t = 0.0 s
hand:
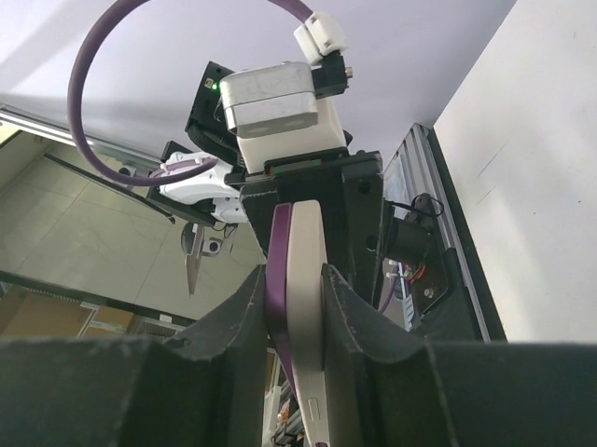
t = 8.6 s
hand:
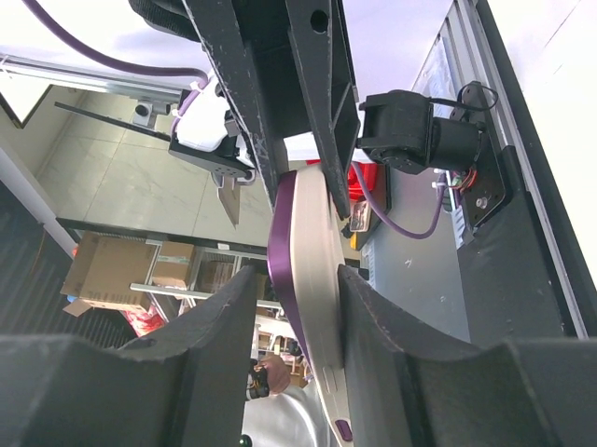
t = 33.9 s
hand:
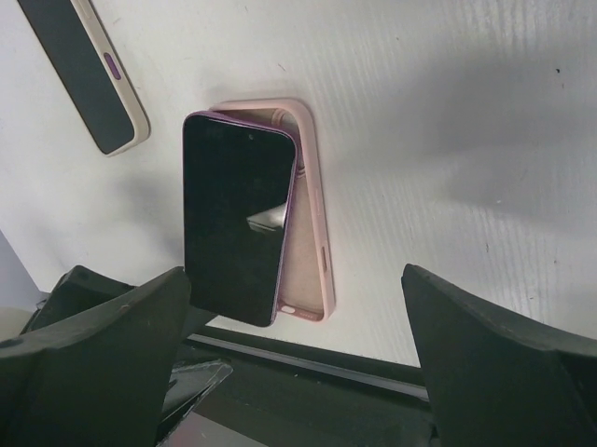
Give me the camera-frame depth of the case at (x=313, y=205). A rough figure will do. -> Roughly 22 centimeters.
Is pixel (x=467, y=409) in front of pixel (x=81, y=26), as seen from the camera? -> Yep.
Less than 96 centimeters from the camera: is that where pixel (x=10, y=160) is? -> Yep.
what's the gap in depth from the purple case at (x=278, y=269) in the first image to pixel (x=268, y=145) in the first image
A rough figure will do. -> Roughly 7 centimeters.
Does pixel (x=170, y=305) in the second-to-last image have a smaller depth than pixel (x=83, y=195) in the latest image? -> Nope.
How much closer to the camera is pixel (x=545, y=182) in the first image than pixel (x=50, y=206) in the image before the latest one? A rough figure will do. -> 242 centimeters.
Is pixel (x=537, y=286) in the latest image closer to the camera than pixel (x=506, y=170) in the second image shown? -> Yep.
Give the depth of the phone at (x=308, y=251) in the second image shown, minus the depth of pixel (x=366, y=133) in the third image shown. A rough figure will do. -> -6 centimeters.
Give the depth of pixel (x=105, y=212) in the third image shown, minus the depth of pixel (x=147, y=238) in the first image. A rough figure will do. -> -266 centimeters.
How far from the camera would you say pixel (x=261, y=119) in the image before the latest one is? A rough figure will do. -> Roughly 15 centimeters.
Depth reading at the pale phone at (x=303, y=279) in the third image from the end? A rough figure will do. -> Roughly 12 centimeters.
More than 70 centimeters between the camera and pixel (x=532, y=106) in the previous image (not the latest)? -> Nope.
